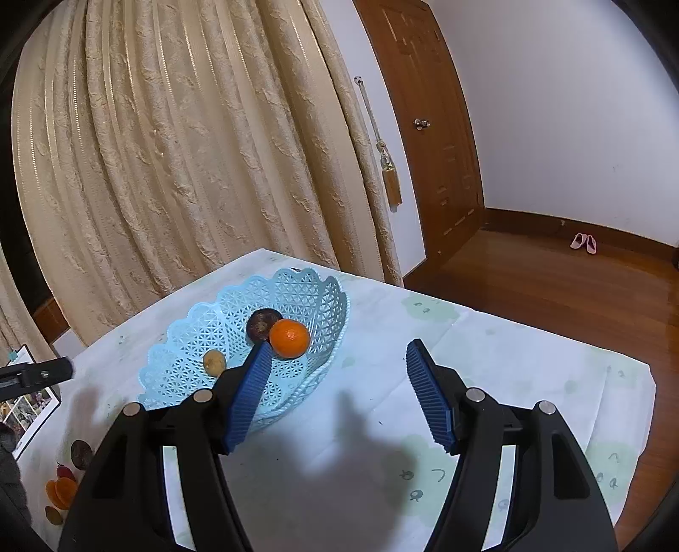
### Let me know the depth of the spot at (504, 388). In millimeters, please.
145 mm

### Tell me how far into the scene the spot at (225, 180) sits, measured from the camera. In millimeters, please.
742 mm

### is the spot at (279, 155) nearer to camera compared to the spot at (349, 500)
No

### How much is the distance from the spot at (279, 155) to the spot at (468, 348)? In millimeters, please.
795 mm

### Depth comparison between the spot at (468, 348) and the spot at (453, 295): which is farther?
The spot at (453, 295)

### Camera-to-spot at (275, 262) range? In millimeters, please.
497 mm

